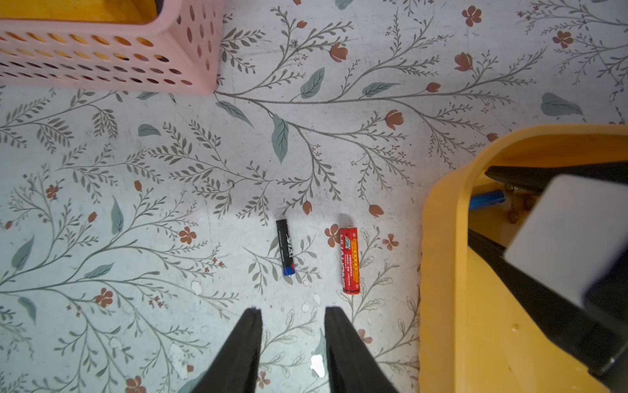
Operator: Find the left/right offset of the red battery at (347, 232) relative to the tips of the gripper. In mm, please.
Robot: 38 mm to the right to line up with the red battery at (347, 232).
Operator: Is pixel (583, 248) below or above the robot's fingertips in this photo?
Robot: Pixel (583, 248) appears above the robot's fingertips in the photo.
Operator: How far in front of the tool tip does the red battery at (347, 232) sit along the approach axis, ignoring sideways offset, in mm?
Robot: Approximately 80 mm.
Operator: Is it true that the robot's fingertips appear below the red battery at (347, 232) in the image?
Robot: Yes.
